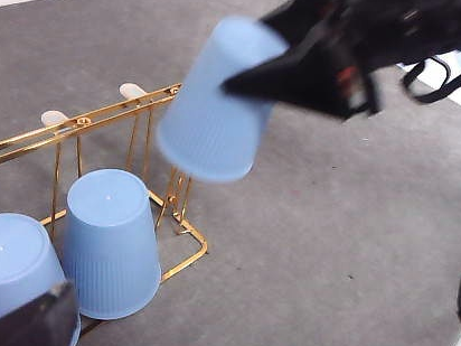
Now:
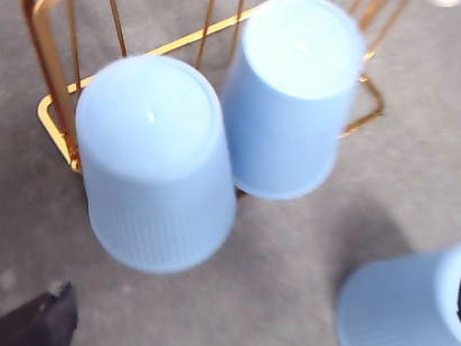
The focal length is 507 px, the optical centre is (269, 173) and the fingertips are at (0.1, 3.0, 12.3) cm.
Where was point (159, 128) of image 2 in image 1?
[6, 253]
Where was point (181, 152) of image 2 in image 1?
[22, 264]
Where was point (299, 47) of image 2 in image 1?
[105, 198]
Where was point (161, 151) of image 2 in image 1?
[7, 265]
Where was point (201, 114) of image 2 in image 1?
[36, 241]
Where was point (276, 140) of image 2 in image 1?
[100, 262]
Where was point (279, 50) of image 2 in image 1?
[92, 202]
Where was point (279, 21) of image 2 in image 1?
[91, 186]
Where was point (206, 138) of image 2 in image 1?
[39, 253]
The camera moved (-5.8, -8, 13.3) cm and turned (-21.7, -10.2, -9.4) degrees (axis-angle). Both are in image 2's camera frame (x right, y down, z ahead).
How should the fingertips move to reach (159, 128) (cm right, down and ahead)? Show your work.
Match in image 1: (6, 253)
Lens distortion: small
Without the rotation = (6, 253) rotated by (21.7, 10.2, 9.4) degrees = (114, 25)
Parallax in y = 25 − 128 = -103 px
Pixels from centre = 25 − 173 = -148 px
Depth = (focal length × move down − pixels from centre × move ahead) / parallax = (507 × (-8) − (-148) × 13.3) / (-103) = (-4056 − (-1968.4)) / (-103) = -2087.6 / (-103) = 20.3 cm
Right of the camera = (x − centre x) × depth / focal length = (159 − 269) × 20.3 / 507 = -4.4 cm
Down from the camera = (y − centre y) × depth / focal length = (128 − 173) × 20.3 / 507 = -1.8 cm
Offset = (right, down, depth) − fingertips = (-4.4, -1.8, 20.3) − (0.1, 3.0, 12.3) = (-4.5, -4.8, 8.0) cm
Is that point where the fingertips would close? no
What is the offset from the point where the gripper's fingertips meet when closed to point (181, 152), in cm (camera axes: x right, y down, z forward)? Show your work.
Match in image 1: (22, 264)
Lens distortion: small
Without the rotation = (22, 264) rotated by (21.7, 10.2, 9.4) degrees = (128, 38)
Parallax in y = 38 − 152 = -114 px
Pixels from centre = 38 − 173 = -135 px
Depth = (focal length × move down − pixels from centre × move ahead) / parallax = (507 × (-8) − (-135) × 13.3) / (-114) = (-4056 − (-1795.5)) / (-114) = -2260.5 / (-114) = 19.8 cm
Right of the camera = (x − centre x) × depth / focal length = (181 − 269) × 19.8 / 507 = -3.4 cm
Down from the camera = (y − centre y) × depth / focal length = (152 − 173) × 19.8 / 507 = -0.8 cm
Offset = (right, down, depth) − fingertips = (-3.4, -0.8, 19.8) − (0.1, 3.0, 12.3) = (-3.5, -3.8, 7.5) cm
Is that point where the fingertips would close? no
